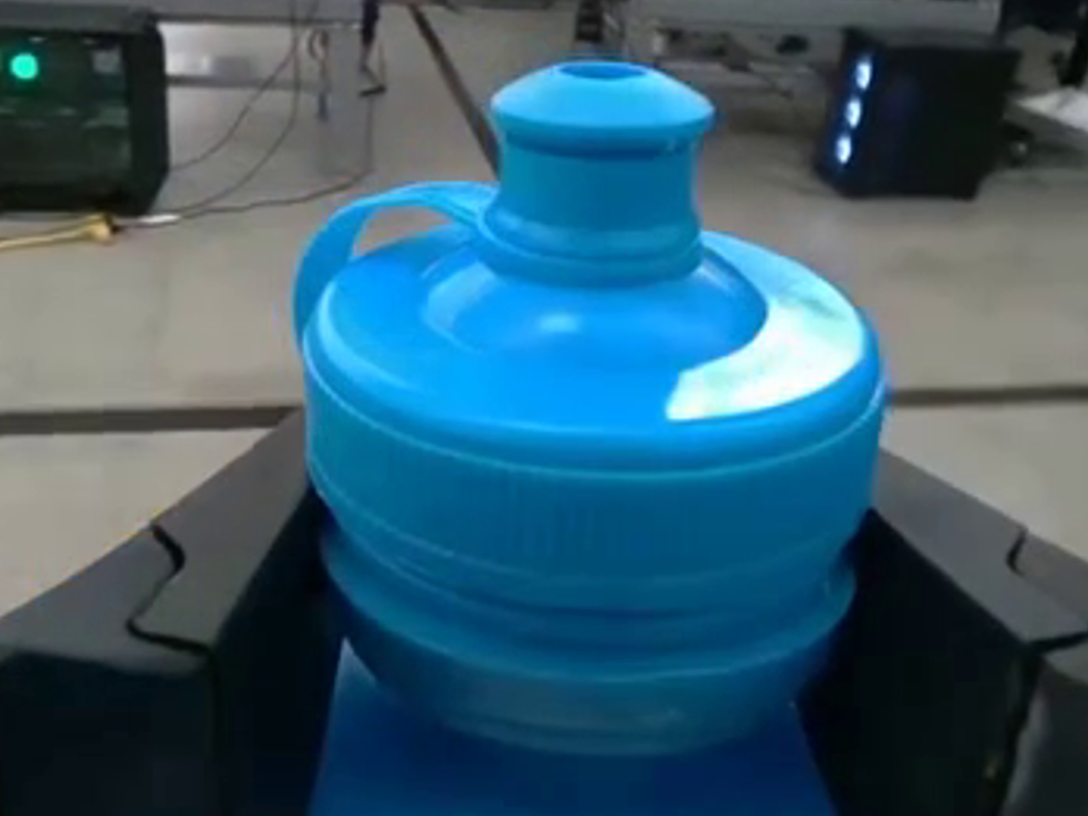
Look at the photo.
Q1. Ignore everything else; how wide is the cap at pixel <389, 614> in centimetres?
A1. 4.3 centimeters.

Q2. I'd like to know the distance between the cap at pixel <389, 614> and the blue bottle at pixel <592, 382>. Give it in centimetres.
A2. 2.3 centimeters.

